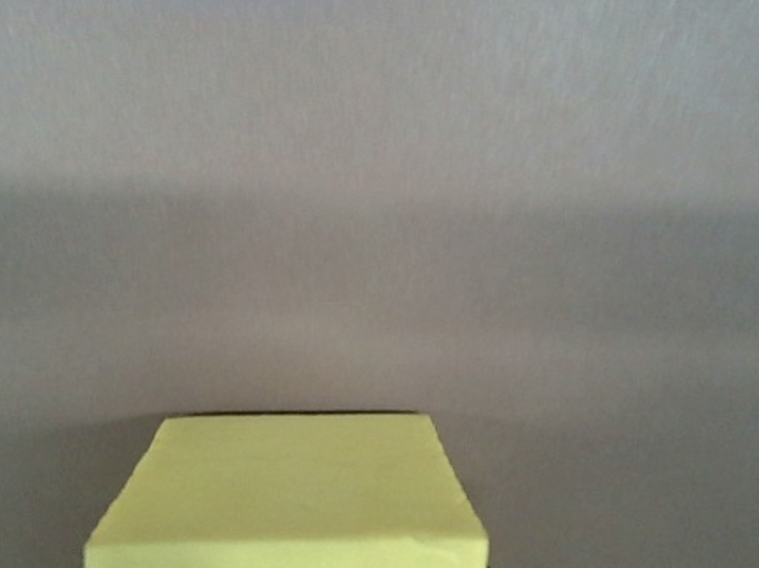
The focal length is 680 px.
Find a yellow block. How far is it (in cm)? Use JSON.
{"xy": [285, 563], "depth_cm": 10.2}
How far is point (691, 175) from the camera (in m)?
0.15
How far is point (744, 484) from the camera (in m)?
0.17
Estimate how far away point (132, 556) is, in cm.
10.1
